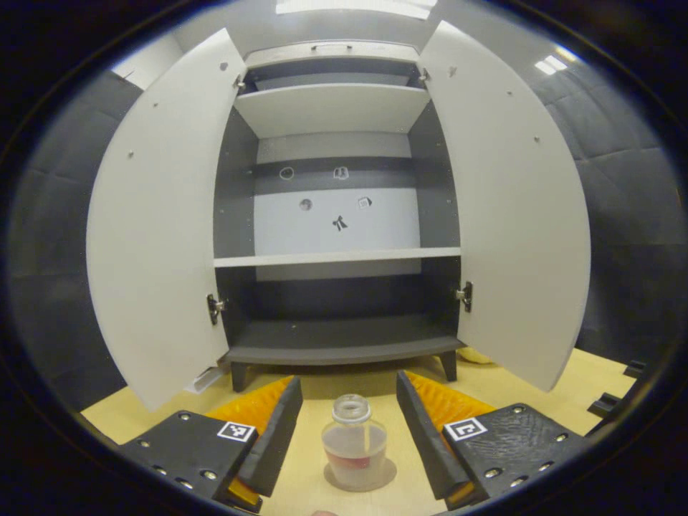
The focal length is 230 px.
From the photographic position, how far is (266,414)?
0.281 feet

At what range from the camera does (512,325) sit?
0.808 feet

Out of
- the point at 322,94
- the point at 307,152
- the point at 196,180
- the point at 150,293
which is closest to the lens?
the point at 150,293

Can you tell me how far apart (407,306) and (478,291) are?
30.0 cm

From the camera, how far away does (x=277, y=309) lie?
599 mm

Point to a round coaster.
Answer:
(385, 474)

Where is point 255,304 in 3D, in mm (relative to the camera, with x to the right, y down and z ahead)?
(-240, 144, 576)

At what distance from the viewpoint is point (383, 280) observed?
2.008 ft

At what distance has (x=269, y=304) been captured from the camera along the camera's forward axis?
59.8cm

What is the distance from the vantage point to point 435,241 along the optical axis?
547 mm

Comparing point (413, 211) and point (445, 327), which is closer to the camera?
point (445, 327)

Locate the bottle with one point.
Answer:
(355,443)

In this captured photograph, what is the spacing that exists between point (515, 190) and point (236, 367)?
614 millimetres

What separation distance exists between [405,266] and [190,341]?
21.48 inches

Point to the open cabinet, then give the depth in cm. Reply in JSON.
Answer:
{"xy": [335, 350], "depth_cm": 39.4}

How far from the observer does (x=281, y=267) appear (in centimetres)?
59.6

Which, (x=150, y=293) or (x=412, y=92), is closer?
(x=150, y=293)

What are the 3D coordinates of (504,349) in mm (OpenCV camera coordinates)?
(238, 153, 253)

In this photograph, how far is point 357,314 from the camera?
60.3cm

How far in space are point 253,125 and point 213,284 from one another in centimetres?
53.0
